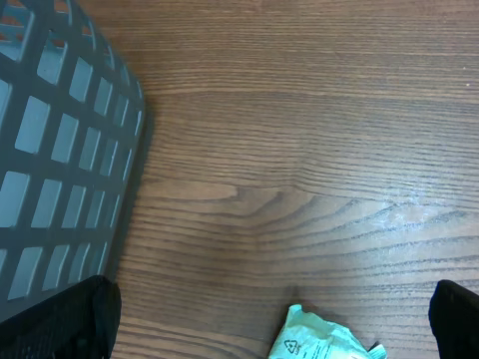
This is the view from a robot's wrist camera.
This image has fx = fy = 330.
Q1. Forward gap along the tool axis between gripper tips and the green packet?
(a) 1.7 in (b) 3.3 in
A1. (b) 3.3 in

Q2. The green packet: how far above or below the gripper axis, as the wrist camera sees it?
(a) down: 5.0 in (b) up: 5.0 in
A2. (a) down: 5.0 in

Q3. lateral offset of the green packet from the end effector's fingertips.
(a) left: 1.2 in (b) right: 1.2 in
A3. (b) right: 1.2 in

